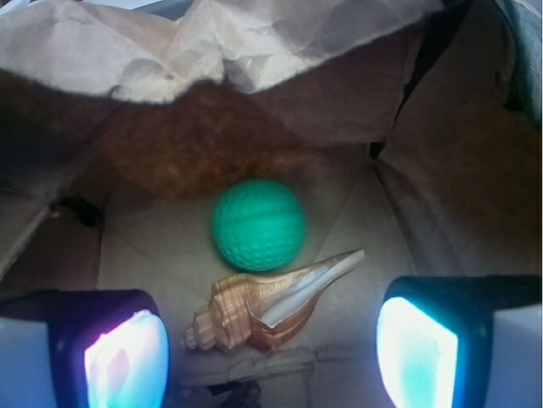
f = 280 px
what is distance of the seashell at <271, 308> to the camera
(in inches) 4.1
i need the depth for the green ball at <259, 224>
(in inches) 4.2
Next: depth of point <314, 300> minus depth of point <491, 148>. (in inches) 1.3
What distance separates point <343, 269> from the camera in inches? 5.1
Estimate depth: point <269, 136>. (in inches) 5.4
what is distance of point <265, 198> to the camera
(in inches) 4.4
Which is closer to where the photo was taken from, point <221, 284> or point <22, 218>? point <22, 218>
